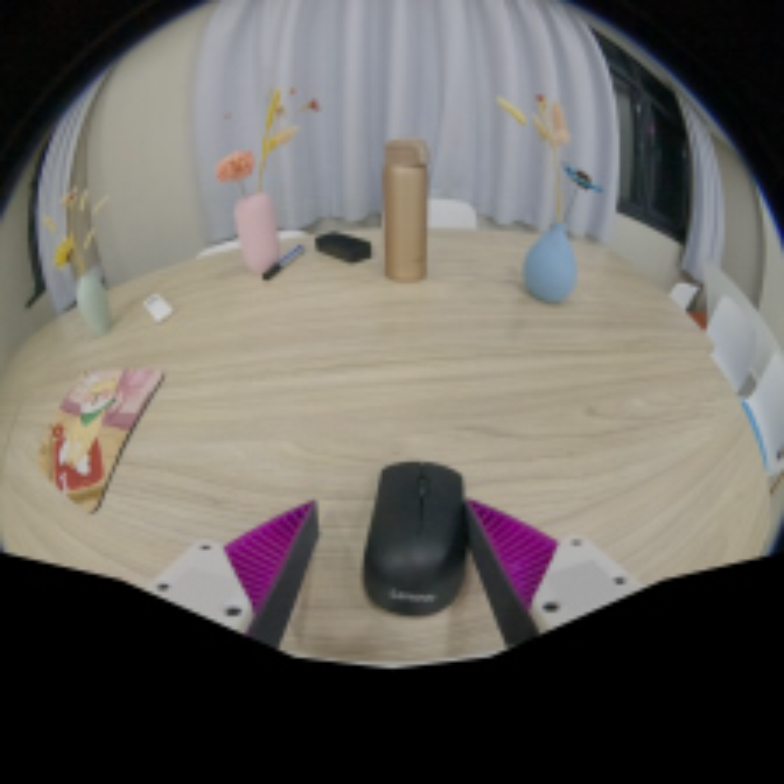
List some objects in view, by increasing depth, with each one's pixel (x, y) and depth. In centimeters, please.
1. black computer mouse: [418, 537], 14.0 cm
2. artificial flower: [579, 176], 26.3 cm
3. artificial flower: [236, 166], 32.1 cm
4. blue vase: [551, 267], 36.4 cm
5. small white box: [159, 309], 40.4 cm
6. pink vase: [257, 229], 42.5 cm
7. black case: [341, 246], 48.8 cm
8. white chair: [456, 215], 97.6 cm

